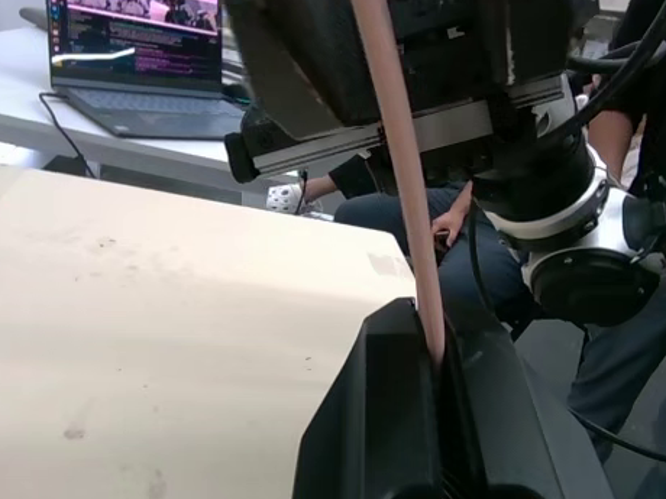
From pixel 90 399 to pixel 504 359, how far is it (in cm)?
31.1

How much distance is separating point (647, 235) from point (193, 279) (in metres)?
0.347

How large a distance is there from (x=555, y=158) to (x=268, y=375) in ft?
0.779

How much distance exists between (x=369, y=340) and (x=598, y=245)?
0.242 meters

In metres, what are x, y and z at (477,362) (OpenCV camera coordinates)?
(0.018, 0.014, 0.069)

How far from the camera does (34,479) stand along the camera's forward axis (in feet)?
0.893

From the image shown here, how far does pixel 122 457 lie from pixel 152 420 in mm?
31

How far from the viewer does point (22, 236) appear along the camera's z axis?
0.479m

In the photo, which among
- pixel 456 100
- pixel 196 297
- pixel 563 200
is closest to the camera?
pixel 456 100

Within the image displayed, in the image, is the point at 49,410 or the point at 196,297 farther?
the point at 196,297

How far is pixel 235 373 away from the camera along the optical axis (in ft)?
1.251

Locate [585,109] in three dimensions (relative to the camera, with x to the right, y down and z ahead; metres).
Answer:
(0.095, -0.053, 0.208)

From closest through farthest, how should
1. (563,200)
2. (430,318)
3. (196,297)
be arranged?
(430,318)
(563,200)
(196,297)

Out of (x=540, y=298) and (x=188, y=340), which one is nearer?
(x=540, y=298)

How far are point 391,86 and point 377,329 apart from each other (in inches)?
1.25

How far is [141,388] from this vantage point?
1.143 ft

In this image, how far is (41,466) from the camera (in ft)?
0.916

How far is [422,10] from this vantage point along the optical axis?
125 millimetres

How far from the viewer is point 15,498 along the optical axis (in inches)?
10.30

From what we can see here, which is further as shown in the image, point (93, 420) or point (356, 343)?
point (93, 420)

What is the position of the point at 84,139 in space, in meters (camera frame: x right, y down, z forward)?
(-0.347, -0.154, 0.826)

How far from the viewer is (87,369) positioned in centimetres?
35.2

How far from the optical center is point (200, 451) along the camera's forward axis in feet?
1.017
